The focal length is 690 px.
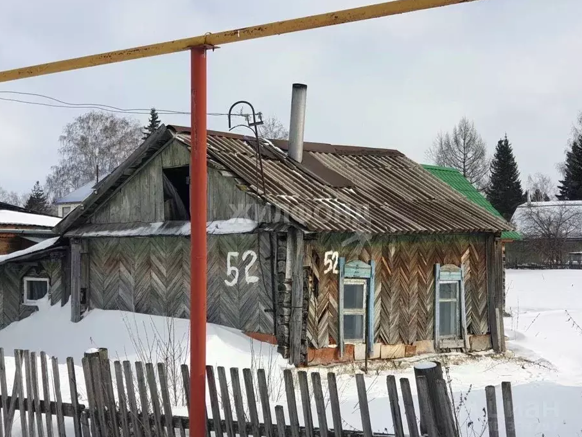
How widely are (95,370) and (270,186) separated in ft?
22.7

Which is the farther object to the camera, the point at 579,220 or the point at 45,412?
the point at 579,220

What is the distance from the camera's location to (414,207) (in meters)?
14.9

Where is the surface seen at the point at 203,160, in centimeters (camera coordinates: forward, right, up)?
(589, -75, 49)

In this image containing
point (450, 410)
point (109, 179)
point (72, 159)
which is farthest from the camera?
point (72, 159)

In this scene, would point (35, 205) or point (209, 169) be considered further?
point (35, 205)

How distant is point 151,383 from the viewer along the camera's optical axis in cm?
621

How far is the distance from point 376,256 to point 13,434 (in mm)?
7741

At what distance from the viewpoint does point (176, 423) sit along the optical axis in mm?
6120

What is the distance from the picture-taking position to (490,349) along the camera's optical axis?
15.3 m

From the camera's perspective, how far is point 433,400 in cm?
481

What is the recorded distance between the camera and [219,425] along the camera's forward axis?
19.1 ft

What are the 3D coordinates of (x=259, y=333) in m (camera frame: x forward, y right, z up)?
(12.53, -0.57, -2.11)

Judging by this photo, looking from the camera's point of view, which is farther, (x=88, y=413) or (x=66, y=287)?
(x=66, y=287)

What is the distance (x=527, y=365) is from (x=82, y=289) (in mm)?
9939

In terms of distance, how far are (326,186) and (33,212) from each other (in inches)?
1116

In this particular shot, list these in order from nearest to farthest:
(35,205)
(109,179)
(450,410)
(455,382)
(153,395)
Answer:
(450,410)
(153,395)
(455,382)
(109,179)
(35,205)

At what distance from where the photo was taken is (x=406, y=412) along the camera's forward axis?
4.94 meters

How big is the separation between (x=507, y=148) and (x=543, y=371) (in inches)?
1947

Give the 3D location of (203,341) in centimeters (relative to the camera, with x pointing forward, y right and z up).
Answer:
(574, -73, -103)

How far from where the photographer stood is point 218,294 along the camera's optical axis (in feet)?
43.6

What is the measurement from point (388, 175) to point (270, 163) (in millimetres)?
3680

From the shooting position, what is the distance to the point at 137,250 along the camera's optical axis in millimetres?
14856
